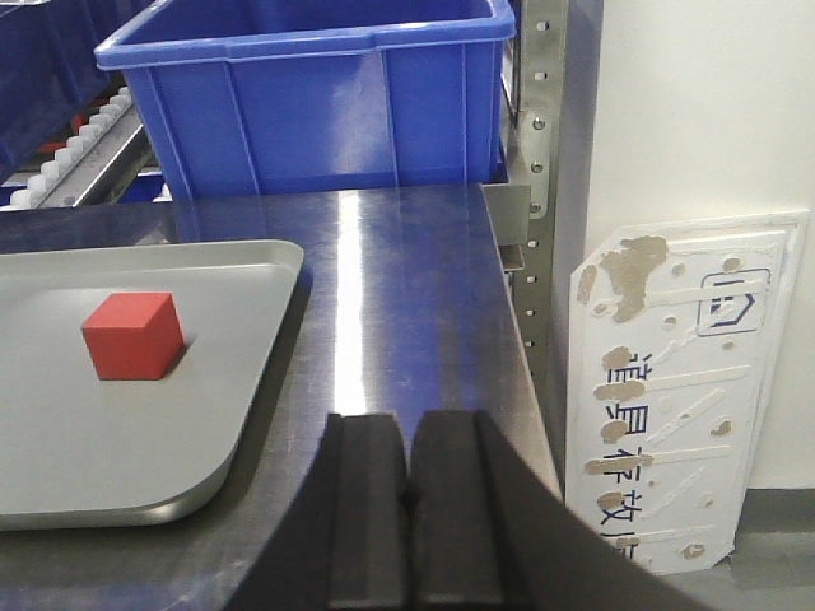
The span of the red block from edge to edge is 5.2 cm.
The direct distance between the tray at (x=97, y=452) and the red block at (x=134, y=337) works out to 6.0 cm.
